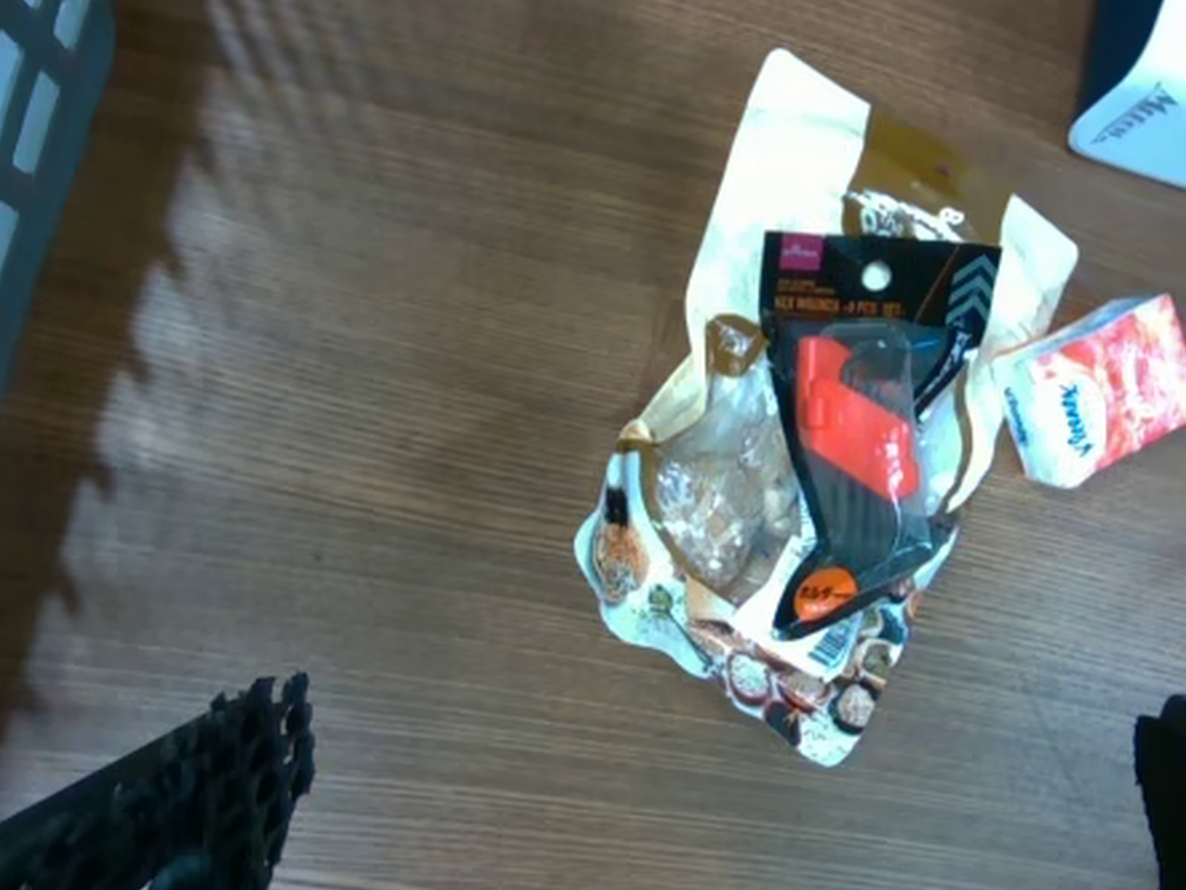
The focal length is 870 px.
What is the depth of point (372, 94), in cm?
30.0
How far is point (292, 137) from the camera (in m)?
0.293
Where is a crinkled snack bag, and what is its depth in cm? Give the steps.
Pixel: (719, 527)
Endpoints: (707, 676), (929, 137)
Span in pixels = √((929 - 707)² + (676 - 137)²) = 583 px
Actual span ≈ 21.3 cm
Depth = focal length × actual span / span in pixels = 870 × 21.3 / 583 = 31.8 cm
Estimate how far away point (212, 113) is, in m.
0.288
